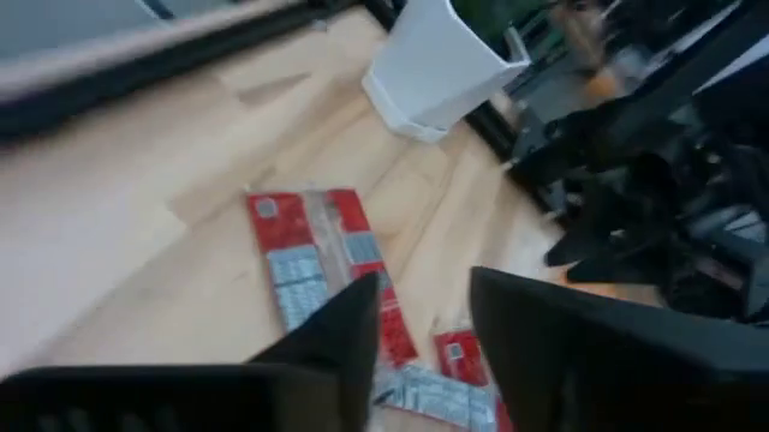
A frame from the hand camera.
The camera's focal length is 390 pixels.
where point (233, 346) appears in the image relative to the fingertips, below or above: below
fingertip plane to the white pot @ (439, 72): 33.5 centimetres
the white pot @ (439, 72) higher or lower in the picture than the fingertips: higher
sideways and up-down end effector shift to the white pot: 4.2 centimetres right; 6.2 centimetres up
